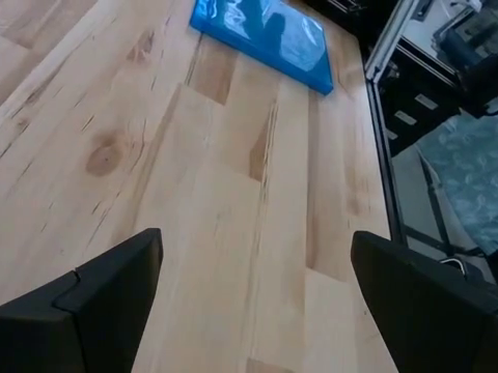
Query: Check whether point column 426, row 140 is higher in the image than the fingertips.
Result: yes
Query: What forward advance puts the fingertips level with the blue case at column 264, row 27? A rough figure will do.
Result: 316 mm
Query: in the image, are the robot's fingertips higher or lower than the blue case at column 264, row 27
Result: lower
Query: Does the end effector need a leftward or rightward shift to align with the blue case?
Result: right
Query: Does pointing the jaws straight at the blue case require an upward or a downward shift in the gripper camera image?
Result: up
